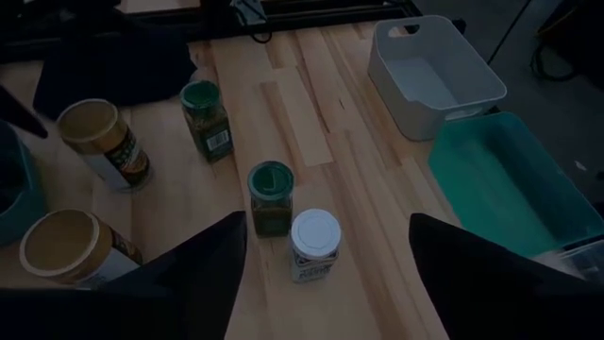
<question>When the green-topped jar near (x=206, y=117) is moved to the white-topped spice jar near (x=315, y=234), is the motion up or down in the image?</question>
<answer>down</answer>
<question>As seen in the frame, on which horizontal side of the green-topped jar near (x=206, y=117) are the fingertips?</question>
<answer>right</answer>
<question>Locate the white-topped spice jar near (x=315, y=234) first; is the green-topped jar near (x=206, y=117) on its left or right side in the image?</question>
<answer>left</answer>
